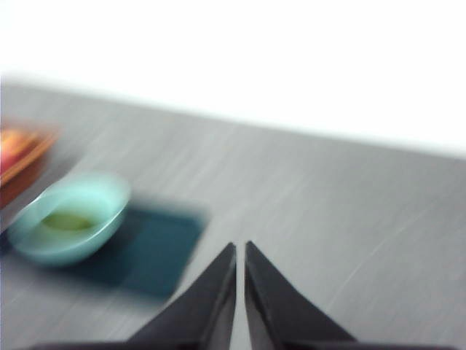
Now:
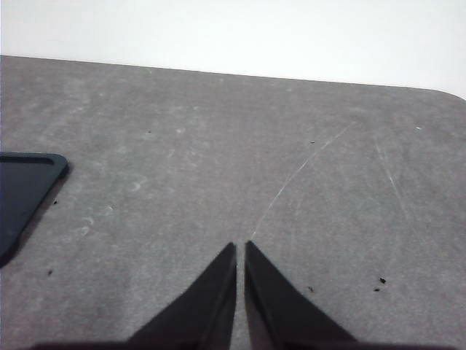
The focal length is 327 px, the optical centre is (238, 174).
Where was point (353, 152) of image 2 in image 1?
[431, 233]
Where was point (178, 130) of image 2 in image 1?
[282, 192]
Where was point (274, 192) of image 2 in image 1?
[354, 266]
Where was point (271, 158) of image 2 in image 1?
[355, 231]
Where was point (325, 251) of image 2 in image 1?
[386, 328]
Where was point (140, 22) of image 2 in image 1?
[260, 86]
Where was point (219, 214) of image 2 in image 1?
[308, 279]
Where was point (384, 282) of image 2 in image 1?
out of view
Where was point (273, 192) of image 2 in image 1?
[353, 265]
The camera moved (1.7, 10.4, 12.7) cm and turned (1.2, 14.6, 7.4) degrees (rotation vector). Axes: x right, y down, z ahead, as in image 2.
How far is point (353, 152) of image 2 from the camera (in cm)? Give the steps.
Same point in image 1: (431, 233)
Lens distortion: small
Corrected for the turn = (431, 233) rotated by (-1.2, -14.6, -7.4) degrees = (338, 216)
Disparity in y = 216 - 152 = 64 px
Pixels from centre = 216 - 174 = 42 px
Depth = (focal length * move down - pixels from centre * move ahead) / disparity = (327 * 10.4 - 42 * 12.7) / 64 = (3400.8 - 533.4) / 64 = 2867.4 / 64 = 44.8 cm
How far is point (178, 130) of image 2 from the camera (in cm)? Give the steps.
Same point in image 1: (282, 192)
Lens distortion: small
Corrected for the turn = (282, 192) rotated by (-1.2, -14.6, -7.4) degrees = (201, 198)
Disparity in y = 198 - 130 = 68 px
Pixels from centre = 198 - 174 = 24 px
Depth = (focal length * move down - pixels from centre * move ahead) / disparity = (327 * 10.4 - 24 * 12.7) / 68 = (3400.8 - 304.8) / 68 = 3096 / 68 = 45.5 cm
